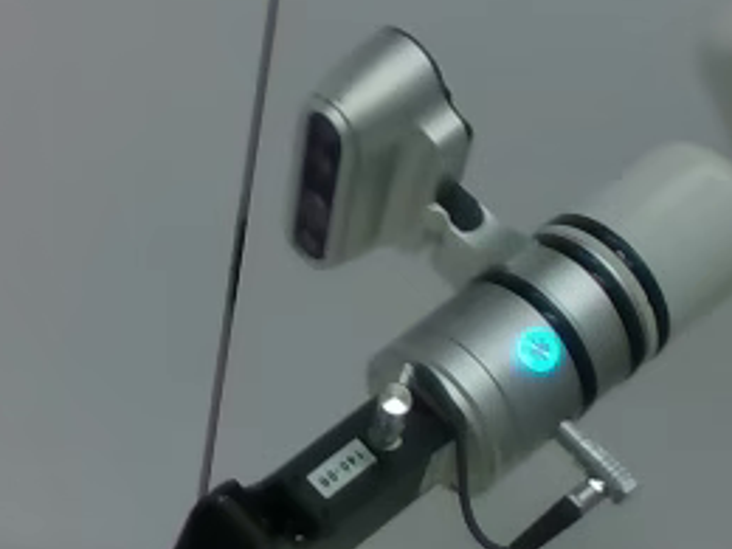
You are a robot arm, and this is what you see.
between the spot at column 558, row 243 and the spot at column 32, row 237 which is further from camera
Format: JSON
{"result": "spot at column 32, row 237"}

Camera-to-spot at column 682, row 519 range in cm? Format: JSON
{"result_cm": 80.9}

what's the real distance the spot at column 32, row 237 to the spot at column 147, row 271
[cm] Format: JSON
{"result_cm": 6.0}

The spot at column 609, row 105 is how far from the camera in cm? Format: JSON
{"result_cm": 79.5}

Estimate depth: the spot at column 147, row 271. [cm] Format: JSON
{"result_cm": 83.0}

So how far is the spot at column 609, row 105 from the spot at column 133, row 415 in cm? Format: JSON
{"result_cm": 27.0}

